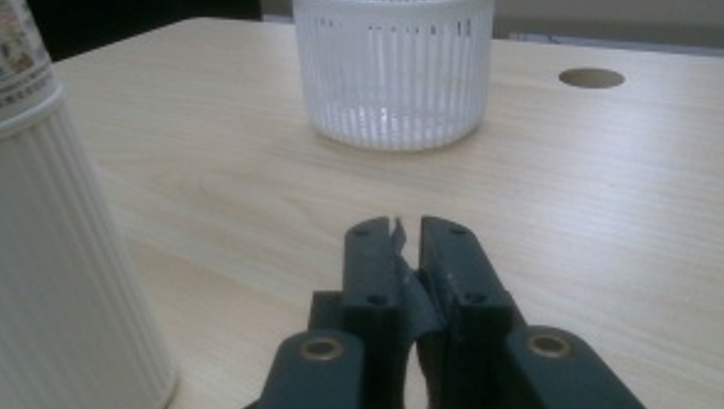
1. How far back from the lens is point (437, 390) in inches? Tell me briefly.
That's 3.2 in.
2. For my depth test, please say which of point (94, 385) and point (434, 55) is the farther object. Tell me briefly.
My answer is point (434, 55).
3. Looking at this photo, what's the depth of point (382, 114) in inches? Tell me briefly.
Maybe 12.9 in.
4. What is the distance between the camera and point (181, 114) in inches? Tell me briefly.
17.2 in, roughly.
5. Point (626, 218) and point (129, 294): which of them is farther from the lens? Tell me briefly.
Probably point (626, 218).
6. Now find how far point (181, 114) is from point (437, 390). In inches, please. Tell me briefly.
Somewhere around 15.8 in.
